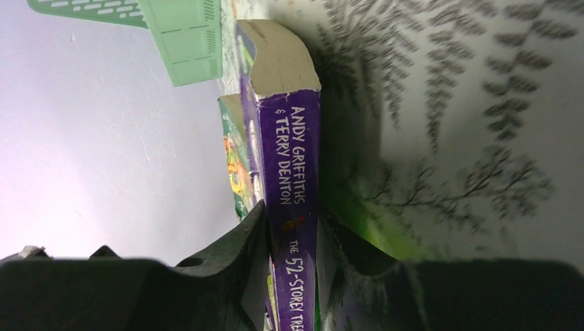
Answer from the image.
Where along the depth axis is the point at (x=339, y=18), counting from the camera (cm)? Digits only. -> 12.0
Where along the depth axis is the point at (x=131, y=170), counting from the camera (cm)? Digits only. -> 75.0
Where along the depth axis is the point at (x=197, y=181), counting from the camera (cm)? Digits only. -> 80.9
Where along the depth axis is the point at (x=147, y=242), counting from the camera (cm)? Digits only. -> 80.1
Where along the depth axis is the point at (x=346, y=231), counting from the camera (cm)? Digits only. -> 9.9
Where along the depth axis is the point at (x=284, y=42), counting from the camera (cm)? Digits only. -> 12.3
